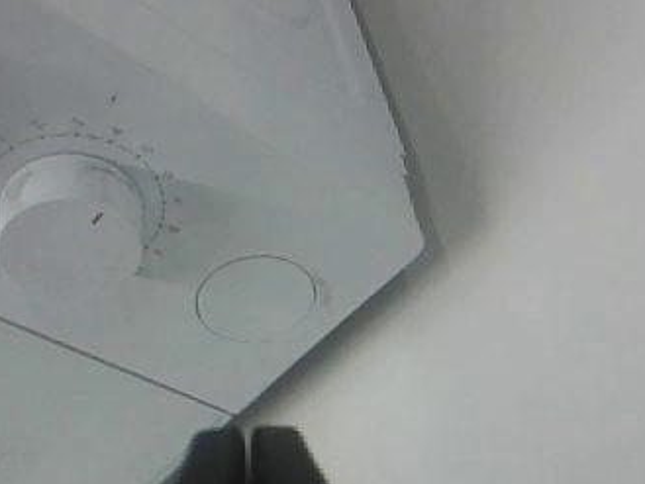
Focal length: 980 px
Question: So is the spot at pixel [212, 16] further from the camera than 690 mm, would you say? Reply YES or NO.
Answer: NO

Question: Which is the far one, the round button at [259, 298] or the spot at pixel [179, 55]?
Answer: the round button at [259, 298]

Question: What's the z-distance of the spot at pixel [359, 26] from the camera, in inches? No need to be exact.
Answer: about 15 in

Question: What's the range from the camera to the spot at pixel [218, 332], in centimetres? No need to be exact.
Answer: about 29 cm

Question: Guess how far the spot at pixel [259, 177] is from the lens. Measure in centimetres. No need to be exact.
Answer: about 26 cm

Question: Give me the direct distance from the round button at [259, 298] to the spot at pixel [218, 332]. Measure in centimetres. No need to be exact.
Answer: about 2 cm

